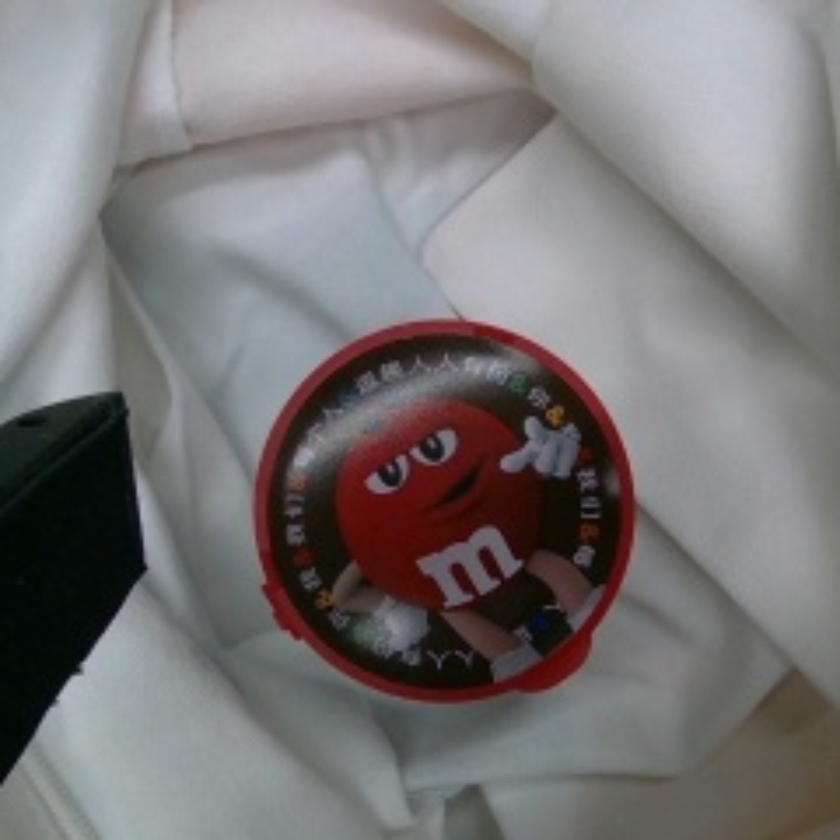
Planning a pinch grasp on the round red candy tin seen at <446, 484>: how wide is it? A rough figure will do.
It measures about 6 centimeters.
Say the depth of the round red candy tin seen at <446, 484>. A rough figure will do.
Maybe 12 centimeters.
